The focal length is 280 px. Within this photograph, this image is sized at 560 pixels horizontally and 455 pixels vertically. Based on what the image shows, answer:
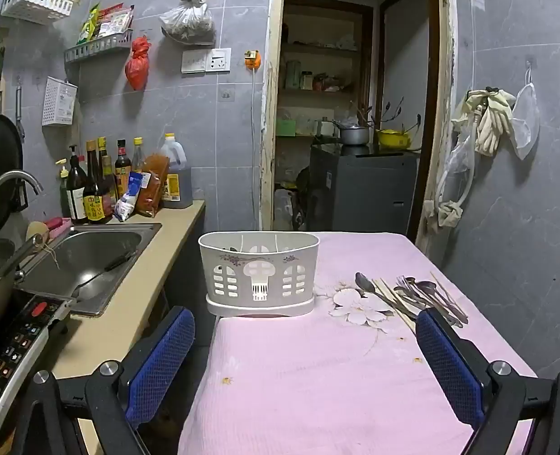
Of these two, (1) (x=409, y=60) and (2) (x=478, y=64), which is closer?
(2) (x=478, y=64)

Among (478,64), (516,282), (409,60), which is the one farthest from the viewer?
(409,60)

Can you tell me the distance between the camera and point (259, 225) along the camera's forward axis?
3.481 ft

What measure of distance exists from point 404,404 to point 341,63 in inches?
94.06

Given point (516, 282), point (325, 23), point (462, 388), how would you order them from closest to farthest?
point (462, 388), point (516, 282), point (325, 23)

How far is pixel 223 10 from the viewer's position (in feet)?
2.406

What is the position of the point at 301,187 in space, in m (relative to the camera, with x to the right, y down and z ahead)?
(0.153, -0.286, 2.002)

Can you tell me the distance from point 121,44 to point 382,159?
131.3cm

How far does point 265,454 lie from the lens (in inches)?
8.75

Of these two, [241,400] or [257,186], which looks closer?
[241,400]

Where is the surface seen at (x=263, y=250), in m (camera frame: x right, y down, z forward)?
(-0.028, 0.039, 0.474)

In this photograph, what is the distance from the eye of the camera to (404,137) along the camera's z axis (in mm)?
1432

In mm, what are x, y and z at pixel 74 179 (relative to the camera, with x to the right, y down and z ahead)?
(-671, -154, 716)

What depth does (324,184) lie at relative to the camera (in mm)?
1550

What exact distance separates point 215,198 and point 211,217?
0.075 m

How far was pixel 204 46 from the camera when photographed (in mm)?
778

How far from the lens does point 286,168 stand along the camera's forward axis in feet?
7.355

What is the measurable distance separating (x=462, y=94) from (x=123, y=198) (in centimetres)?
134.6

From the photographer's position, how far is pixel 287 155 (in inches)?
87.18

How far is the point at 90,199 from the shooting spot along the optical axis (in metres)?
0.724

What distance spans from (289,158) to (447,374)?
7.333ft

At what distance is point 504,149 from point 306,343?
959 mm
